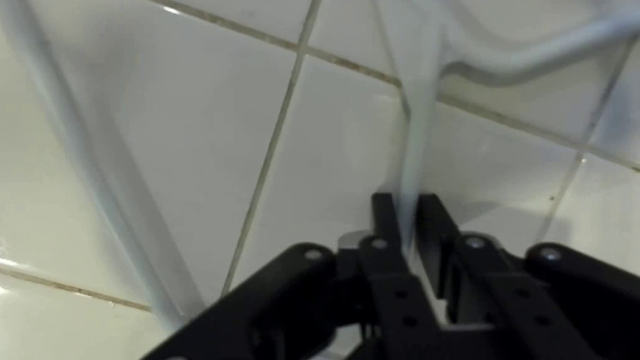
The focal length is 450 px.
What is the distance between the camera and the hook at pixel 546,56? Give it in centimetres. Roughly is fine. Just the number. 16
Depth estimate for pixel 286,131, please. Give it in centimetres. Roughly is fine. Just the number. 16
What depth would a depth sensor at the camera report for pixel 329,4? Give it in centimetres. Roughly is fine. Just the number. 15
distance from camera to pixel 628,173? Give it in centimetres. Roughly is fine. Just the number. 17
